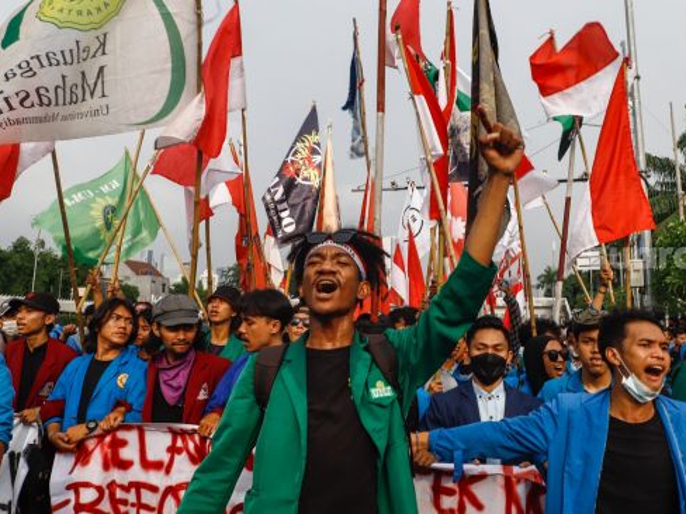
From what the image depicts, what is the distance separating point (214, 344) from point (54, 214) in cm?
504

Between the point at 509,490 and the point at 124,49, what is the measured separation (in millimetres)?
4584

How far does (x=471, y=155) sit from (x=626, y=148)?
538 centimetres

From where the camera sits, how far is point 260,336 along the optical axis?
15.1 ft

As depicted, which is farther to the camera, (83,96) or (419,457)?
(83,96)

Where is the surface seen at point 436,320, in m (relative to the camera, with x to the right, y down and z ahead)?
(0.30, 0.21, 2.27)

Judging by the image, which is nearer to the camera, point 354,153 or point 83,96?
point 83,96

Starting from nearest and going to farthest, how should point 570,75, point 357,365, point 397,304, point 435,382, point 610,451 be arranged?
point 357,365 < point 610,451 < point 435,382 < point 570,75 < point 397,304

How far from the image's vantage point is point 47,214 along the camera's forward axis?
951cm

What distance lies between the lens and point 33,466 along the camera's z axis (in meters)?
4.17

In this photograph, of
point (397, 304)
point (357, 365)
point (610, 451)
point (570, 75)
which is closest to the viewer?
point (357, 365)

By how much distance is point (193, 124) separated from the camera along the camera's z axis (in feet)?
20.3

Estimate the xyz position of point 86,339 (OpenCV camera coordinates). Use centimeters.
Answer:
(-207, 66, 575)

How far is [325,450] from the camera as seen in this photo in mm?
2220

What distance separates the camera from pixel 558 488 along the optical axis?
2798 mm

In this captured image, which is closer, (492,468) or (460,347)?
(492,468)

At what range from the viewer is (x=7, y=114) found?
5628 mm

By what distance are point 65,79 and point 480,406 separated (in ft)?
13.7

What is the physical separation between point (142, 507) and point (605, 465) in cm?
276

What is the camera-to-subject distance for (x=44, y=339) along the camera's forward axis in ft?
18.0

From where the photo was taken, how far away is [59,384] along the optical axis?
14.8ft

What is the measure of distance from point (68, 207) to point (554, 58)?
21.8 ft

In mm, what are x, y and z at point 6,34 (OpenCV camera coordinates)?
(-2735, -1810, 5797)
